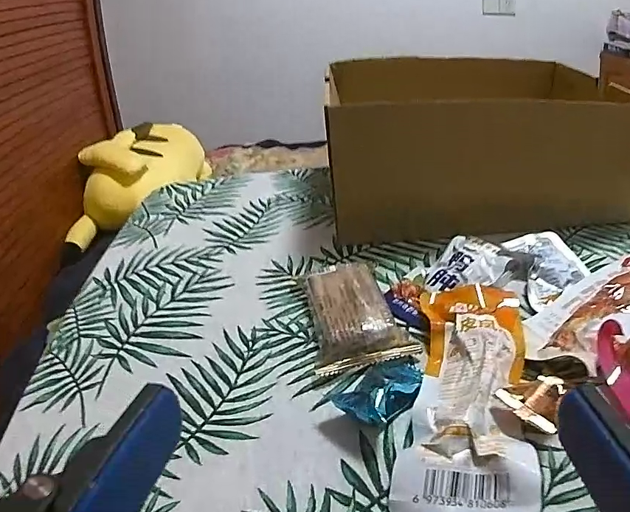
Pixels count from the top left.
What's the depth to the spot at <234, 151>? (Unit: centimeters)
139.8 cm
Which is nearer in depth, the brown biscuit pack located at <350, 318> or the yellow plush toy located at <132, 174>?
The brown biscuit pack
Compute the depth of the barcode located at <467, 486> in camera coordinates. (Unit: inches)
7.1 in
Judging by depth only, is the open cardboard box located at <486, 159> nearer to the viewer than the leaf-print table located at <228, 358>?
No
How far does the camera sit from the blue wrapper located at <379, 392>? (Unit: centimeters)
22.0 cm
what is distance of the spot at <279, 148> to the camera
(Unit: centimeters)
142.7 cm
